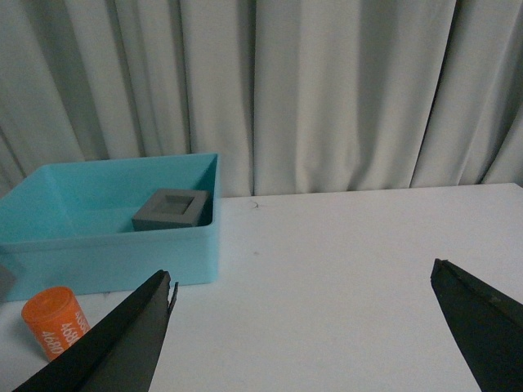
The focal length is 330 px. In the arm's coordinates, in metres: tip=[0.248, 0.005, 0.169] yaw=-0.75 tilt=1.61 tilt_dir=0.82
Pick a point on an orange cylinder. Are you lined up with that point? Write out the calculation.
Orange cylinder: at (53, 314)
Spot straight below the gripper: below the picture
Gap right in the picture ≈ -0.216 m
Gap up in the picture ≈ 0.145 m
Picture right, in the arm's axes = (cos(yaw), sin(yaw)) = (cos(-0.75), sin(-0.75)) = (0.732, -0.682)
Picture up, in the arm's axes = (-sin(yaw), cos(yaw)) = (0.682, 0.732)
Move = gap right × picture right + gap up × picture up = -0.216 × (0.732, -0.682) + 0.145 × (0.682, 0.732) = (-0.059, 0.253) m
New position = tip + move = (0.248, 0.005) + (-0.059, 0.253) = (0.189, 0.258) m
Distance to move = √((-0.059)² + 0.253²) = 0.260 m
Lined up (within 0.02 m)? 0.260 ≥ 0.02, so no
